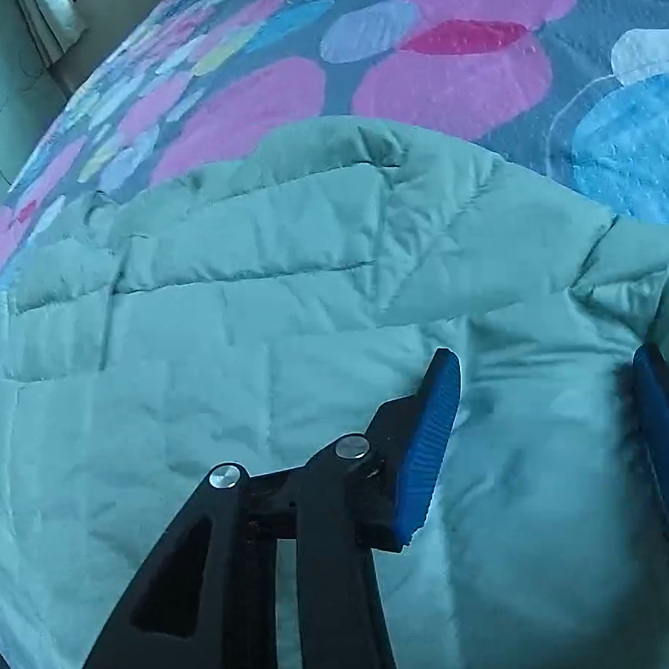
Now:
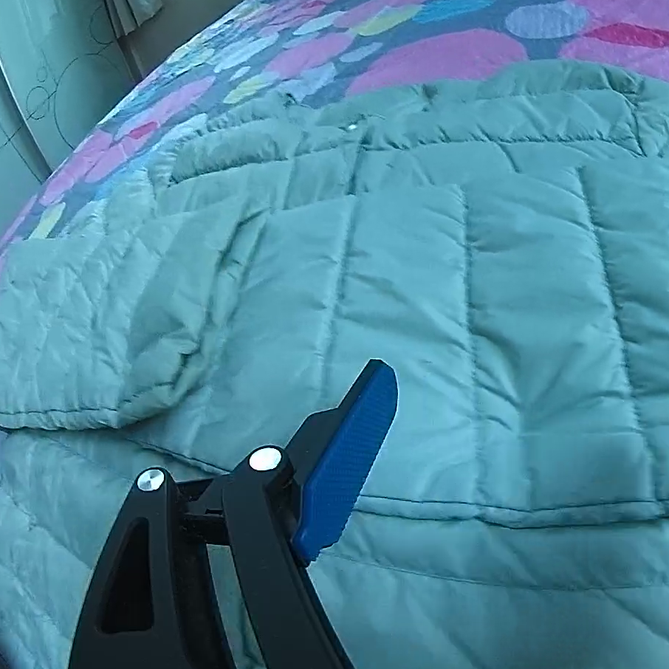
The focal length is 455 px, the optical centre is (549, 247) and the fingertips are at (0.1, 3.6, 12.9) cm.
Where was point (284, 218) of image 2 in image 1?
[55, 397]
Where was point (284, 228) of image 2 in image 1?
[53, 413]
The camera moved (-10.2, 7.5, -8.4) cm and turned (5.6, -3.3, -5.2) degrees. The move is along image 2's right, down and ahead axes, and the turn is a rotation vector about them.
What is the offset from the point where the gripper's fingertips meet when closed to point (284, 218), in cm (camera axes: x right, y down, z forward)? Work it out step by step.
Match in image 1: (55, 397)
Lens distortion: too large to triangulate
Depth by eye: about 19.3 cm
Right of the camera: about -12.8 cm
Down from the camera: about -1.4 cm
From the fingertips = (right, down, depth) - fingertips = (-12.8, -1.4, 19.3) - (0.1, 3.6, 12.9) = (-12.9, -5.0, 6.4) cm
Is that point where the fingertips would close? no
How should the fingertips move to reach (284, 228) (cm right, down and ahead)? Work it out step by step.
Match in image 1: (53, 413)
Lens distortion: too large to triangulate
Depth by eye: about 18.6 cm
Right of the camera: about -12.3 cm
Down from the camera: about -0.9 cm
From the fingertips = (right, down, depth) - fingertips = (-12.3, -0.9, 18.6) - (0.1, 3.6, 12.9) = (-12.4, -4.5, 5.7) cm
Is that point where the fingertips would close? no
